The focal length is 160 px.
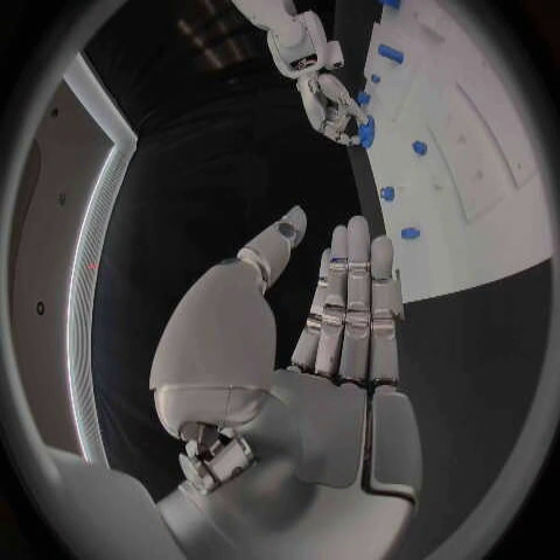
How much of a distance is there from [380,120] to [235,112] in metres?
1.038

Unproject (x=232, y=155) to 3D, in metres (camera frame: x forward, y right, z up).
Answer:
(0.758, -0.277, 0.551)

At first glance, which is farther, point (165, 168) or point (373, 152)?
point (165, 168)

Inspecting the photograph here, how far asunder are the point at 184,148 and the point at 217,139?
0.828 feet

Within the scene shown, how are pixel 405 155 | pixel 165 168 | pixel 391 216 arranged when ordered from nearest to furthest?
pixel 405 155
pixel 391 216
pixel 165 168

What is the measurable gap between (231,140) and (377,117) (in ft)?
2.761

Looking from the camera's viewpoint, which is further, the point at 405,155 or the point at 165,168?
the point at 165,168

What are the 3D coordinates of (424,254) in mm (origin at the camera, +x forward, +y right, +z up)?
(172, 200, 28)

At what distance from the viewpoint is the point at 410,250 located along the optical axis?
20.4 cm

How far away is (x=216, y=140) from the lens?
79.2cm

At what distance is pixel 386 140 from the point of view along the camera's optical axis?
219 mm

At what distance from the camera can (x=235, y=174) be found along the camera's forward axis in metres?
0.732

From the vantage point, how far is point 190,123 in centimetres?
85.3

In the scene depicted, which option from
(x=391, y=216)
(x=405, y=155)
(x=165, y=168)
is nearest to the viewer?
(x=405, y=155)

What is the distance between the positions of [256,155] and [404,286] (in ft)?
2.699

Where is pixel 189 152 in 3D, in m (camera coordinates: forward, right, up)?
(0.797, -0.601, 0.659)

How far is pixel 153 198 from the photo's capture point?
0.736 meters

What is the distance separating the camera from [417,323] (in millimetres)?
200

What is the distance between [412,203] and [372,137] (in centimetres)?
17.8

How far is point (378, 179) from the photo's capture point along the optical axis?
280 millimetres

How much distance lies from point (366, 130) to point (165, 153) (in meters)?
1.265

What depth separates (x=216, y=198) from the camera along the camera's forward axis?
0.709 metres

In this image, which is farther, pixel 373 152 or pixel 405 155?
pixel 373 152
